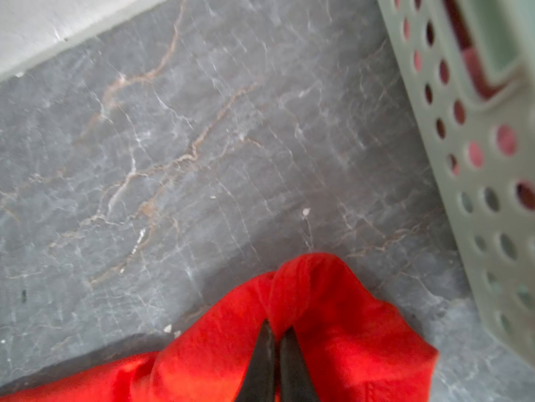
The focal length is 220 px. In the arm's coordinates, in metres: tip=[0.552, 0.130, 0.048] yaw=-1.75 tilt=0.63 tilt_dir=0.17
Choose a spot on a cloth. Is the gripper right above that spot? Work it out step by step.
Cloth: pixel (369, 360)
Going straight down, the gripper lands at: (290, 304)
Gap right in the picture ≈ 0.038 m
Gap up in the picture ≈ -0.014 m
Picture right, in the arm's axes = (cos(yaw), sin(yaw)) = (cos(-1.75), sin(-1.75)) = (-0.178, -0.984)
Picture up, in the arm's axes = (-sin(yaw), cos(yaw)) = (0.984, -0.178)
Move = gap right × picture right + gap up × picture up = 0.038 × (-0.178, -0.984) + (-0.014) × (0.984, -0.178) = (-0.021, -0.035) m
Goal = tip + move = (0.552, 0.130) + (-0.021, -0.035) = (0.531, 0.095) m
Distance to move = √((-0.021)² + (-0.035)²) = 0.041 m
Lined up (within 0.02 m)? 0.041 ≥ 0.02, so no
